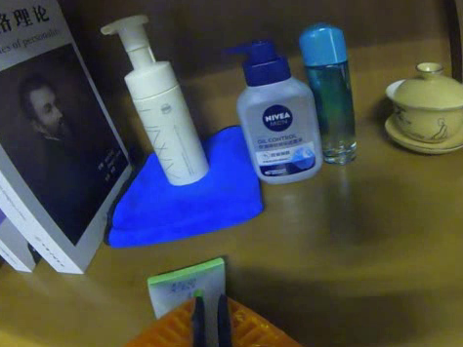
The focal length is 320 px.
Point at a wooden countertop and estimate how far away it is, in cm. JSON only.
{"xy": [410, 242], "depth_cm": 18.0}
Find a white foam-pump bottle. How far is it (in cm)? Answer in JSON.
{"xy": [161, 105], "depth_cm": 25.4}
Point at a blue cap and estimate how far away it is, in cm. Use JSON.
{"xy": [322, 47], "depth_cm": 20.5}
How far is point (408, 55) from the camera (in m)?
0.273
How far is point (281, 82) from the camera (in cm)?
22.0
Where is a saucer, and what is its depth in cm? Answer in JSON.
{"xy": [423, 147], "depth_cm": 23.4}
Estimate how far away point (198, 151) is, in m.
0.286
